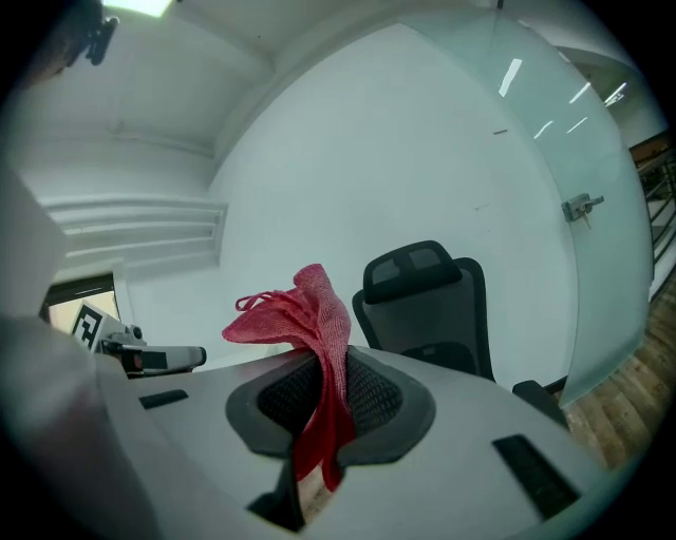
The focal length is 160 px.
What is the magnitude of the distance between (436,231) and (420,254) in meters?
0.171

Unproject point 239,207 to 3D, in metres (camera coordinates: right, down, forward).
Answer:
(-0.840, -0.512, 1.181)

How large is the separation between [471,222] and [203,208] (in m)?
1.837

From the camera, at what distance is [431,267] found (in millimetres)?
511

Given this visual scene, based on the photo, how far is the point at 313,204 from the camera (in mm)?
851

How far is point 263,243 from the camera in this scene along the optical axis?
3.543 ft

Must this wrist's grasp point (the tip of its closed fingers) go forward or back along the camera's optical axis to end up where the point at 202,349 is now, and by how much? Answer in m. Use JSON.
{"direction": "forward", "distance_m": 0.041}

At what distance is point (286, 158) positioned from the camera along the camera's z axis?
0.888 metres

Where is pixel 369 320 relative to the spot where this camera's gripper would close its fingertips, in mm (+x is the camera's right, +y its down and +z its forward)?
(142, 179, 568)

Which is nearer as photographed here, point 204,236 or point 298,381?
point 298,381

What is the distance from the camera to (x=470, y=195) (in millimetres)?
510

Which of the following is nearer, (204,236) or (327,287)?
(327,287)

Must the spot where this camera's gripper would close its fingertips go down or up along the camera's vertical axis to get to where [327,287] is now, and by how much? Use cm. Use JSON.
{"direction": "up", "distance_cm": 4.0}

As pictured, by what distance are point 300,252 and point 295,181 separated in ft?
1.431

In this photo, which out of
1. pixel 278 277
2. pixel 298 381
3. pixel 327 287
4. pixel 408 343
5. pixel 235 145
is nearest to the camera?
pixel 298 381

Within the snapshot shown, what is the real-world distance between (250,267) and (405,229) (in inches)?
44.98

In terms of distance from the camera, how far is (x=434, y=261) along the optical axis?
501 millimetres

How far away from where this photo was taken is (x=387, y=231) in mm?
697

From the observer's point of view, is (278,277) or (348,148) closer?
(348,148)

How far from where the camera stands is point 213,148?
1.544m

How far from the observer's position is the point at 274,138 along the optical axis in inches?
36.06

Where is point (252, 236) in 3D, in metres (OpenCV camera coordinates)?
(-0.656, -0.237, 1.132)

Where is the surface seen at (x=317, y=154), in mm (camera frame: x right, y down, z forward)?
(-119, -643, 792)

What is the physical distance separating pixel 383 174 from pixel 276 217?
0.711 metres

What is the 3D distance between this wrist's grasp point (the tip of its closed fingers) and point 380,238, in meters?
0.667

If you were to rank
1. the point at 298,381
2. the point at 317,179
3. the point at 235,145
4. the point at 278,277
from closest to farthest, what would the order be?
the point at 298,381 → the point at 317,179 → the point at 278,277 → the point at 235,145

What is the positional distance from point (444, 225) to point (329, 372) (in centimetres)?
70.6
